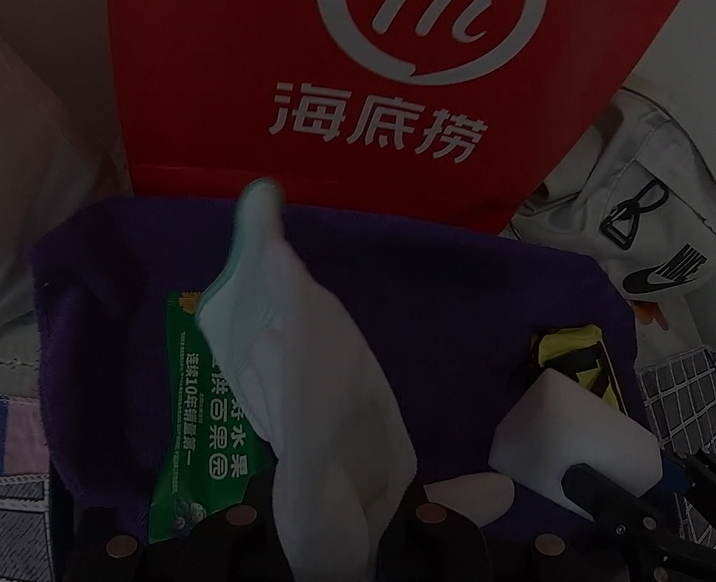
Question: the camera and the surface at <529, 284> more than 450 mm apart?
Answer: No

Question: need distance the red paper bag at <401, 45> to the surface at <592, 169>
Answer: 179 mm

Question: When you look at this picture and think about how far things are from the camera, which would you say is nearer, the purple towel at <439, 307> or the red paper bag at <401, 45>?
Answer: The red paper bag

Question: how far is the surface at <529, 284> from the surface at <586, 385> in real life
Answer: 77 mm

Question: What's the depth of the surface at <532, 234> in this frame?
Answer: 286 mm

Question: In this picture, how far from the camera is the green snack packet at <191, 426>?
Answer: 141 mm

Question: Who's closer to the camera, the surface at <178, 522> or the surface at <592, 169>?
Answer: The surface at <178, 522>

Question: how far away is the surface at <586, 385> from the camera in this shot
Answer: 218 mm

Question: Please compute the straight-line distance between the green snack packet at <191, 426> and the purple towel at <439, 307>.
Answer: 150 mm

